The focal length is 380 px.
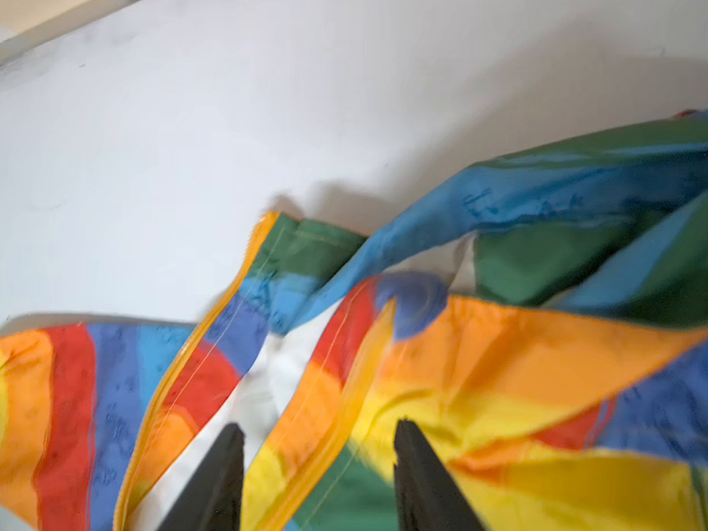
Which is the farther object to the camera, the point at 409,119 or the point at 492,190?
the point at 409,119

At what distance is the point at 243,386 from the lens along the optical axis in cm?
23.9

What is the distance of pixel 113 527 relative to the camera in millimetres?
271

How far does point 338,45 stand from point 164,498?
0.301 metres

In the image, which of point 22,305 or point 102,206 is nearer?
point 102,206

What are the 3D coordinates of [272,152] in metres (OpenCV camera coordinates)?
(-0.053, -0.070, 0.242)

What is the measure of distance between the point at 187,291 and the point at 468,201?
20.0 cm

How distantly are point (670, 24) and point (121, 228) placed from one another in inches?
13.85

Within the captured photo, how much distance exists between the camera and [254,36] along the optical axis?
24.4 centimetres

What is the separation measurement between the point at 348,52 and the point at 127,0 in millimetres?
228

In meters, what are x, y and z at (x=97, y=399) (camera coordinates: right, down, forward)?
(-0.204, 0.099, 0.296)

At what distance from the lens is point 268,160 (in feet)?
0.798

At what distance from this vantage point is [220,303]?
0.838 feet

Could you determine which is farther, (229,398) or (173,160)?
(173,160)

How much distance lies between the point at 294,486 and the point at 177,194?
194 millimetres

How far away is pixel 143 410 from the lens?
281mm

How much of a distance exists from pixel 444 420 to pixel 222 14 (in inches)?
10.75

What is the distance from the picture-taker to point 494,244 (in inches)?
6.37

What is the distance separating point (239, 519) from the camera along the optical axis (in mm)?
101

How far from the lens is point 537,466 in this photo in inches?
6.43

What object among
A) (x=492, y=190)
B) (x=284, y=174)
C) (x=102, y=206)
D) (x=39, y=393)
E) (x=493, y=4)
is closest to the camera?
(x=492, y=190)

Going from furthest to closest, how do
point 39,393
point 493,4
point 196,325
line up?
point 39,393 > point 196,325 > point 493,4

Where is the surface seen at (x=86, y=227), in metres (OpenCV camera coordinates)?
(-0.226, -0.030, 0.301)
